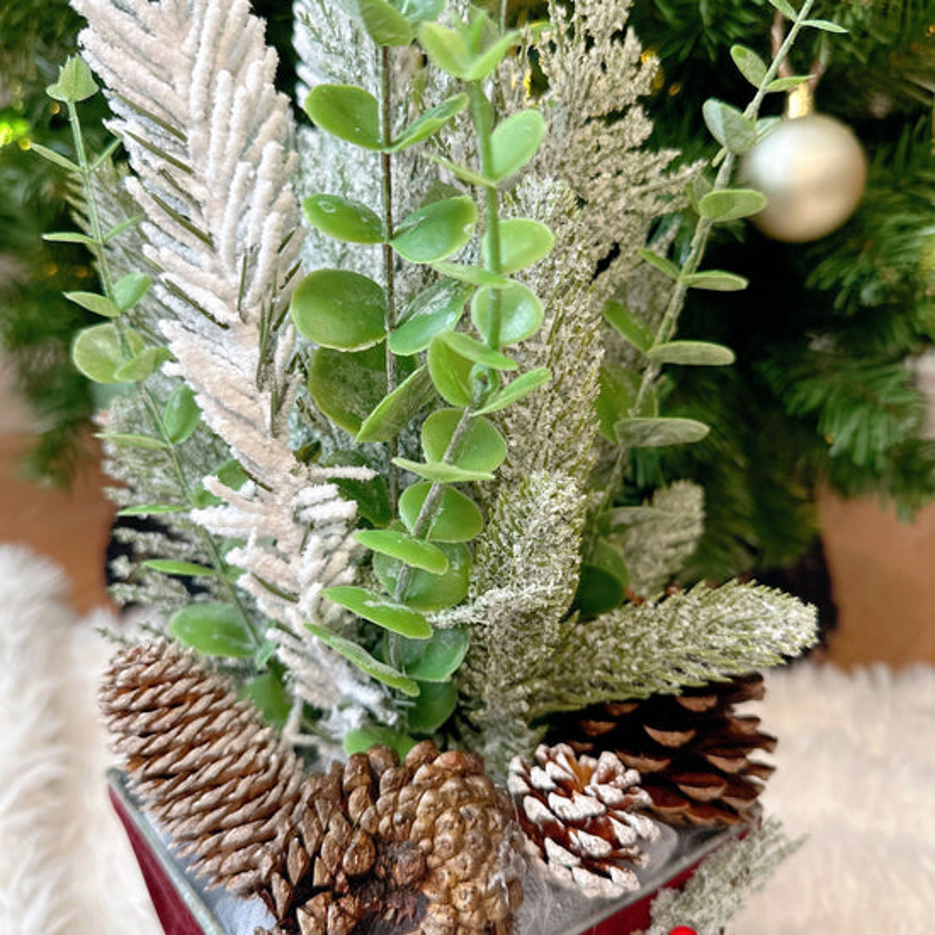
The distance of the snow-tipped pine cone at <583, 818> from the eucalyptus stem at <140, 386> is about 8.6 in.
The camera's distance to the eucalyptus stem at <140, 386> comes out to 17.9 in.
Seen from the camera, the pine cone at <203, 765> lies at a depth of 17.5 in.
